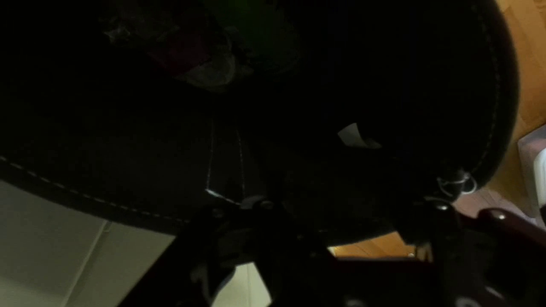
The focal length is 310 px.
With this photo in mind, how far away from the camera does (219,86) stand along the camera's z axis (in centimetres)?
34.9

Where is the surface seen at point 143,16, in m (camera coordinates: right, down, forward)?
(-0.132, -0.138, 0.313)

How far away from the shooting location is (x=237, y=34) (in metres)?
0.299

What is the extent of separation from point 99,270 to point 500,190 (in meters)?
1.414

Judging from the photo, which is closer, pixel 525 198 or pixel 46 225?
pixel 46 225

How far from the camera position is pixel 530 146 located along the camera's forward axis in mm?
1080

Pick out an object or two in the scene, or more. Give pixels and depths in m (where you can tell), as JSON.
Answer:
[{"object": "bottle", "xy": [262, 34], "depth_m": 0.299}, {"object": "dark bag", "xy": [128, 140]}]

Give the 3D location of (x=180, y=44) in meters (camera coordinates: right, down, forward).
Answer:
(-0.097, -0.112, 0.320)

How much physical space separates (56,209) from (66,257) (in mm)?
38

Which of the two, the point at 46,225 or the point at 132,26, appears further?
the point at 132,26

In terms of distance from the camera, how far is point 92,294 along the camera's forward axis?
215 millimetres

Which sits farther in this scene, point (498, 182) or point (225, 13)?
point (498, 182)

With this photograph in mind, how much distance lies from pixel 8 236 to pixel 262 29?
0.251 m

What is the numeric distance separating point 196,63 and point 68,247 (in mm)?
202

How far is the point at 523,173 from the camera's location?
118.8 cm

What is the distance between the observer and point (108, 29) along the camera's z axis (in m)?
0.318

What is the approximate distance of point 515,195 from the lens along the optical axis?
1.243 meters

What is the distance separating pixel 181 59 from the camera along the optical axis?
0.322m
